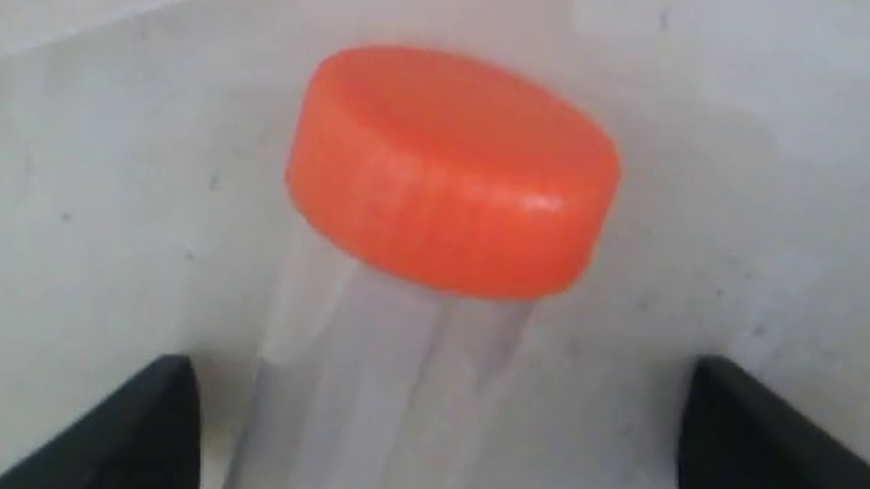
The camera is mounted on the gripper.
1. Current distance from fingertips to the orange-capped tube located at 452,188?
0.047 meters
